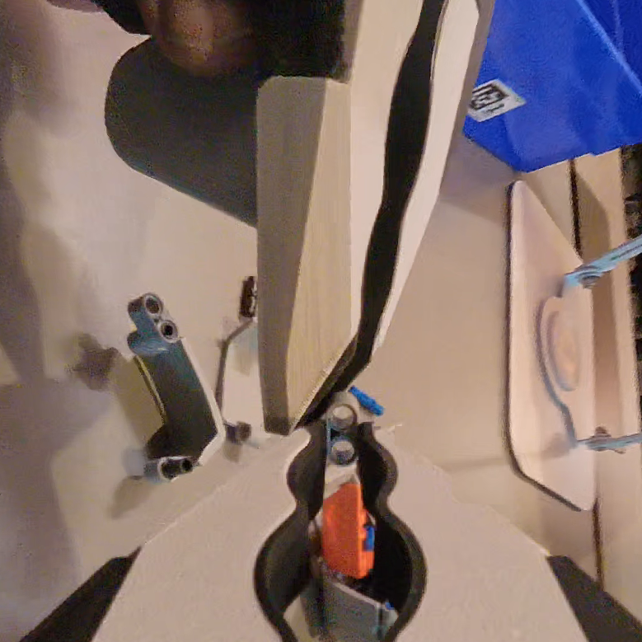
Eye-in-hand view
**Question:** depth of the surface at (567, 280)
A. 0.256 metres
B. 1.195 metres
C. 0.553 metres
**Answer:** C

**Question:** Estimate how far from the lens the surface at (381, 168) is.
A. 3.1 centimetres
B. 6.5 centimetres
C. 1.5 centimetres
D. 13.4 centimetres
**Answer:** D

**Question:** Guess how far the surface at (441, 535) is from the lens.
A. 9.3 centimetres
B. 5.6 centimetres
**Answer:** A

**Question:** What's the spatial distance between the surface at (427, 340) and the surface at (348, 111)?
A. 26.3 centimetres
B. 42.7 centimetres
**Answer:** A

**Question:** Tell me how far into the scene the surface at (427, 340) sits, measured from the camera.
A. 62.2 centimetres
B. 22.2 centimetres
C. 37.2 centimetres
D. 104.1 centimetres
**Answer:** C

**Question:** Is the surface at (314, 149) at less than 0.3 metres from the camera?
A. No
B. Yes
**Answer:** B

